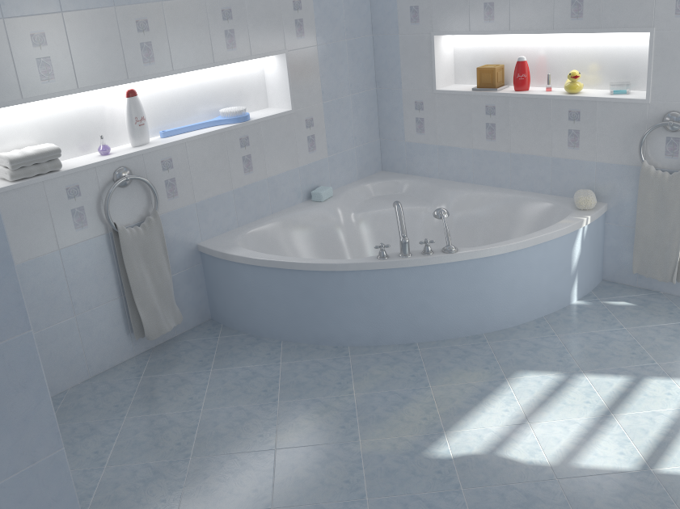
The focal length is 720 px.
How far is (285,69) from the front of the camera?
4.02 metres

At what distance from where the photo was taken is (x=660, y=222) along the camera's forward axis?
3584 millimetres

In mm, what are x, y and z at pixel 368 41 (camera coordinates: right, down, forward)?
(177, -1335, 4469)

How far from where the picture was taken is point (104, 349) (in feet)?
11.5

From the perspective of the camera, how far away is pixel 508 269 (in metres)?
3.45

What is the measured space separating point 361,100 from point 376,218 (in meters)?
0.79

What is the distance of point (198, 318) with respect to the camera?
3.89m

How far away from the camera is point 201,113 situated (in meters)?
3.88

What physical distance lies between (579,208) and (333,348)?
4.85ft

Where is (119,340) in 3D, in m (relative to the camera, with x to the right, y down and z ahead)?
(-1.09, 0.42, 3.54)

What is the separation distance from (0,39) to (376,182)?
2.40 metres

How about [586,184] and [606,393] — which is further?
[586,184]

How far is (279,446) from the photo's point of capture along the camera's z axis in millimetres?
2833

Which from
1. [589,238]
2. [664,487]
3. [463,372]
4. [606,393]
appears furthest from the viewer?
[589,238]

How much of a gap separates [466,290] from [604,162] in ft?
3.50

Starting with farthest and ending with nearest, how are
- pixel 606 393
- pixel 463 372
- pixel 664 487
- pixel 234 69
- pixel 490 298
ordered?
pixel 234 69 > pixel 490 298 > pixel 463 372 > pixel 606 393 > pixel 664 487

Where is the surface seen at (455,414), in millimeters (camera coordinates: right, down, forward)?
(469, 651, 2925)

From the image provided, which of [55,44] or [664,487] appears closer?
[664,487]

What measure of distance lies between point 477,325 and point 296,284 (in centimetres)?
90

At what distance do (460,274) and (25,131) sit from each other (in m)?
2.09

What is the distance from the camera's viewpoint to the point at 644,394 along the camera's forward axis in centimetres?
294

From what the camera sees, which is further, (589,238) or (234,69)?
(234,69)

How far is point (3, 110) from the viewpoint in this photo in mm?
3109
